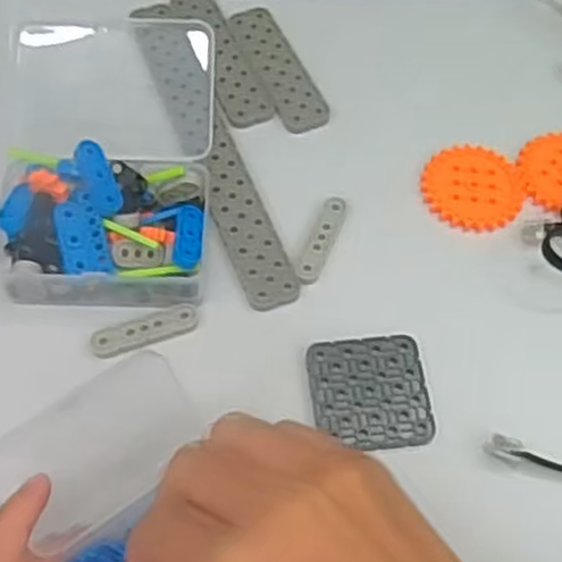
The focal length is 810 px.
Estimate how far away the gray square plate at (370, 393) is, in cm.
35.4
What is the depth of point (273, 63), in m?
0.439
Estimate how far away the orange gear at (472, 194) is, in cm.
40.9
